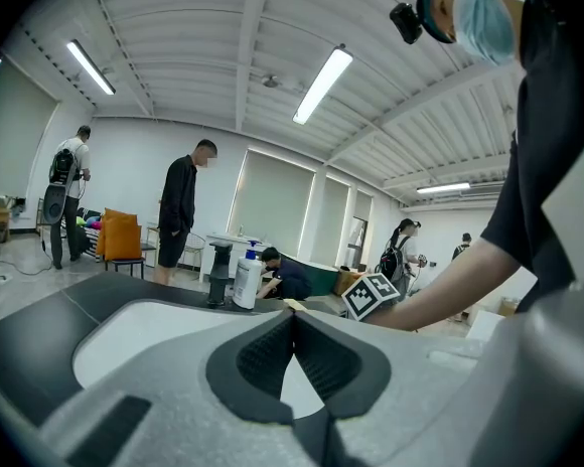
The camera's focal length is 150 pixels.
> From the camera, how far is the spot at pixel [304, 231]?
Looks like 328.7 centimetres.
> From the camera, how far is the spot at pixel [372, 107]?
Looks like 159.3 centimetres.
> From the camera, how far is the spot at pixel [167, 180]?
Looks like 93.5 centimetres.
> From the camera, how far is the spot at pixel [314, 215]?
Looks like 334.5 centimetres.
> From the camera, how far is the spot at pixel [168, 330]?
Looks like 24.5 centimetres.
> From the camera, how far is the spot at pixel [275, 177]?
Looks like 308.8 centimetres.
